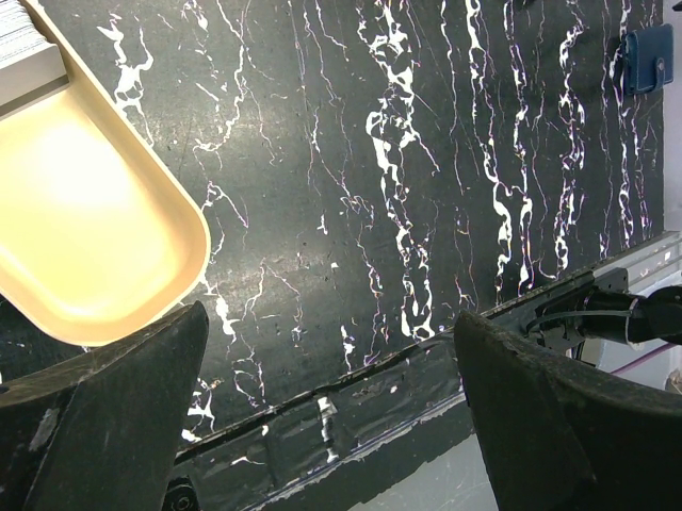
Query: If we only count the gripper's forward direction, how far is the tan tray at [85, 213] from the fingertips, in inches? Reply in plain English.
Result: For the fingertips to be even with the tan tray at [85, 213], the arm must advance 3.8 in.
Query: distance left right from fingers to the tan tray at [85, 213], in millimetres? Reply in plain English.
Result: I need to move sideways to line up with the tan tray at [85, 213], and the move is 146 mm left.
